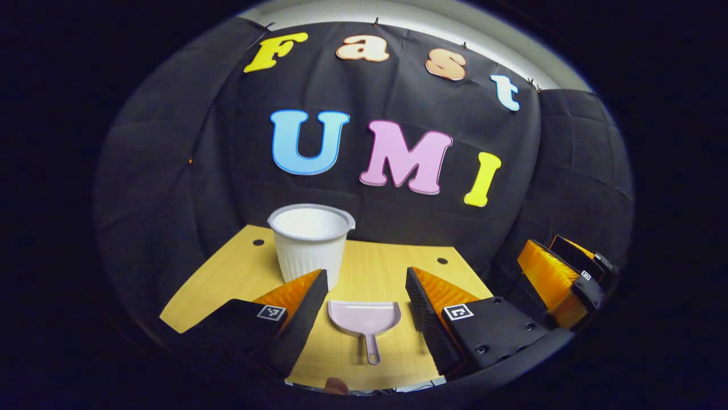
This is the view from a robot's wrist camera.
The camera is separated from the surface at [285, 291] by 10.9 centimetres.
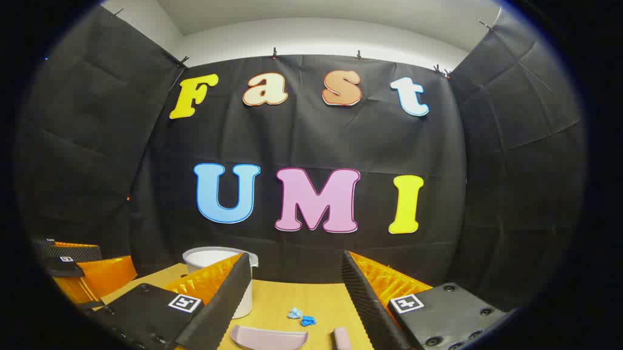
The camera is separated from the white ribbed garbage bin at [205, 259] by 48.0 centimetres.
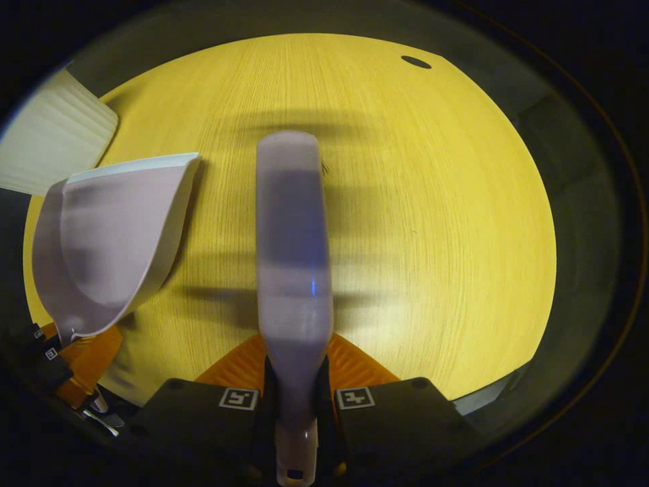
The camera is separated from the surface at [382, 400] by 5.9 centimetres.
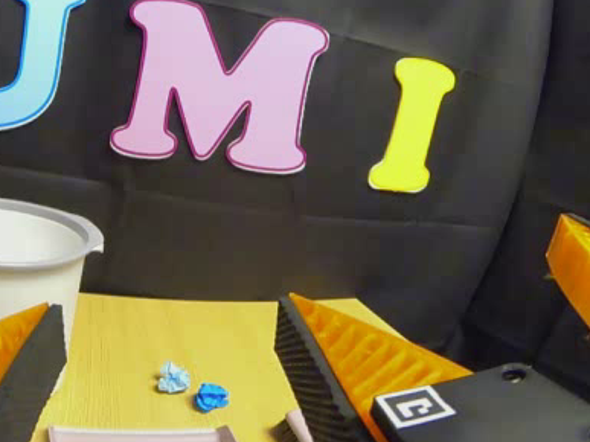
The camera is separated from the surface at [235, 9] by 72.0 centimetres.
